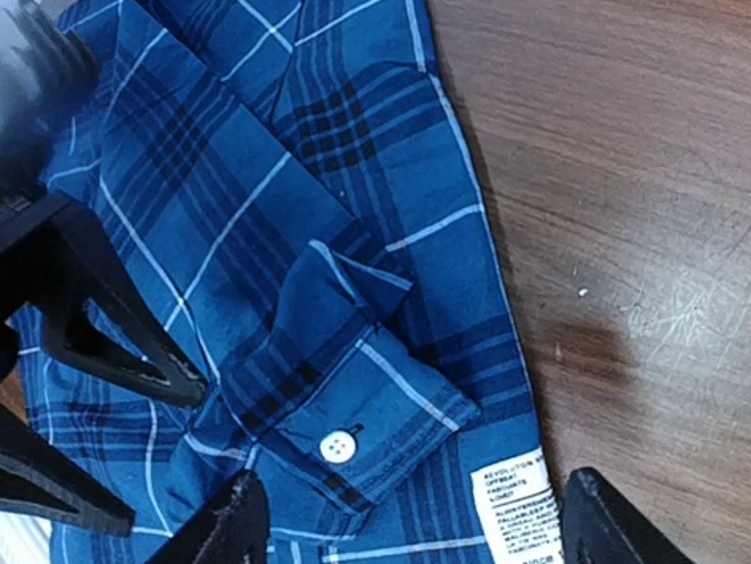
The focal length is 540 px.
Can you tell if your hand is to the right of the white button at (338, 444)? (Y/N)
Y.
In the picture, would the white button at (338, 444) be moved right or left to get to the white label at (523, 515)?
right
